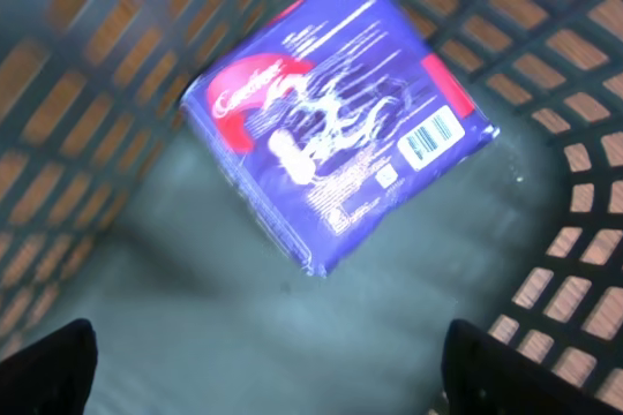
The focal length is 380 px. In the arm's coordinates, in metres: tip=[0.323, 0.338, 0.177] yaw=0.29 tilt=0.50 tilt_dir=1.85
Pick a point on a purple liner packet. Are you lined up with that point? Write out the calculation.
Purple liner packet: pixel (335, 117)
Spot straight below the gripper: (260, 270)
Error right in the picture: about 0.038 m
Error up in the picture: about 0.085 m
Picture right, in the arm's axes = (cos(yaw), sin(yaw)) = (cos(0.29), sin(0.29)) = (0.958, 0.286)
Picture up, in the arm's axes = (-sin(yaw), cos(yaw)) = (-0.286, 0.958)
Move = error right * picture right + error up * picture up = 0.038 * (0.958, 0.286) + 0.085 * (-0.286, 0.958) = (0.012, 0.092) m
New position = tip + move = (0.323, 0.338) + (0.012, 0.092) = (0.335, 0.430) m
Distance to move = sqrt(0.012^2 + 0.092^2) = 0.093 m
Lined up (within 0.02 m)? 0.093 >= 0.02, so no
